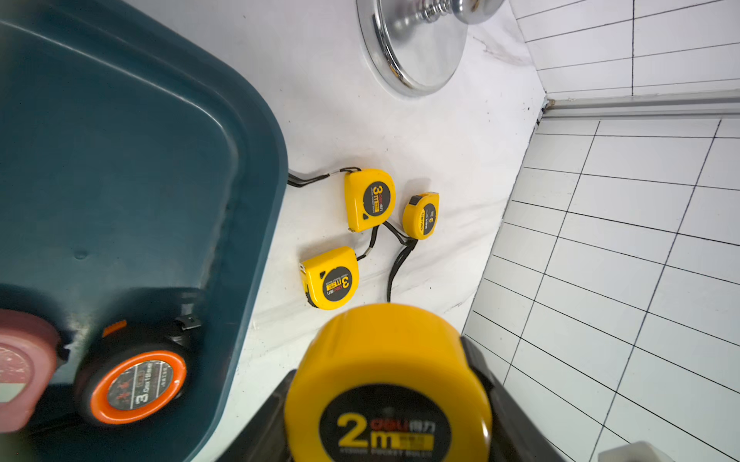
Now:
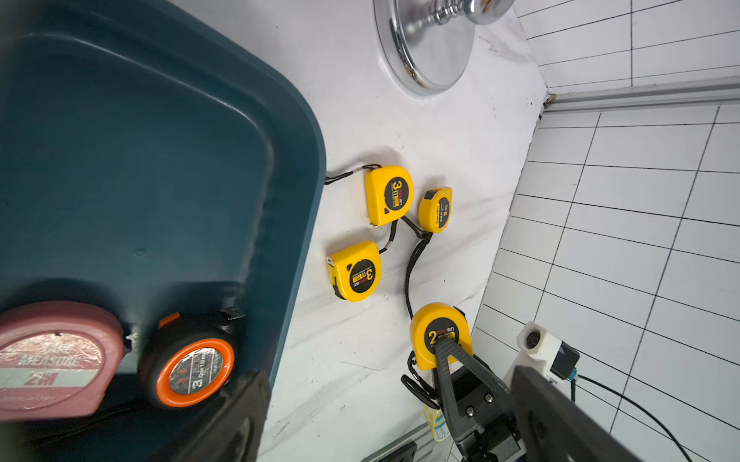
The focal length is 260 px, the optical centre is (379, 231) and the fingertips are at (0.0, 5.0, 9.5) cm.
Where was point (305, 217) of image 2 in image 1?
[264, 224]
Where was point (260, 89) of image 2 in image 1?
[216, 85]
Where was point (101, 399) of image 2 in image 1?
[31, 414]
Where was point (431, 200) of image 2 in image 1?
[415, 206]
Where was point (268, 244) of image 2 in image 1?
[230, 250]
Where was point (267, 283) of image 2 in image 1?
[226, 293]
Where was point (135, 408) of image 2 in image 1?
[72, 423]
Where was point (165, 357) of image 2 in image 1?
[103, 371]
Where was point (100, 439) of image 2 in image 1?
[26, 457]
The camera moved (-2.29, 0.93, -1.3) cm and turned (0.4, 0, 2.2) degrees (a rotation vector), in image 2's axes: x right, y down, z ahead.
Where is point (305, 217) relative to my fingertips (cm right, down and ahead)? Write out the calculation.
Match in image 1: (264, 224)
Lens distortion: small
Corrected for the turn = (264, 224) rotated by (-0.4, 0, -2.2) degrees = (264, 230)
Shift in x = 264 − 305 = -41 px
Pixels from centre = 264 − 379 = -115 px
Depth = (focal length × move right − pixels from centre × move ahead) ÷ shift = (260 × (-2.29) − (-115) × (-1.3)) ÷ (-41) = (-595.4 − 149.5) ÷ (-41) = -744.9 ÷ (-41) = 18.2 cm
Right of the camera = (x − centre x) × depth ÷ focal length = (305 − 379) × 18.2 ÷ 260 = -5.2 cm
Down from the camera = (y − centre y) × depth ÷ focal length = (217 − 231) × 18.2 ÷ 260 = -1.0 cm
From the fingertips = (right, down, depth) − fingertips = (-5.2, -1.0, 18.2) − (0.0, 5.0, 9.5) = (-5.2, -6.0, 8.7) cm
Is that point where the fingertips would close? no
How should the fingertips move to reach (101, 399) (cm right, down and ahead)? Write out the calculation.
Match in image 1: (31, 414)
Lens distortion: small
Corrected for the turn = (31, 414) rotated by (-0.4, 0, -2.2) degrees = (37, 430)
Shift in x = 37 − 101 = -64 px
Pixels from centre = 37 − 379 = -342 px
Depth = (focal length × move right − pixels from centre × move ahead) ÷ shift = (260 × (-2.29) − (-342) × (-1.3)) ÷ (-64) = (-595.4 − 444.6) ÷ (-64) = -1040 ÷ (-64) = 16.2 cm
Right of the camera ≈ -17.4 cm
Down from the camera ≈ 9.8 cm
From the fingertips = (right, down, depth) − fingertips = (-17.4, 9.8, 16.2) − (0.0, 5.0, 9.5) = (-17.4, 4.8, 6.7) cm
Is that point where the fingertips would close? no
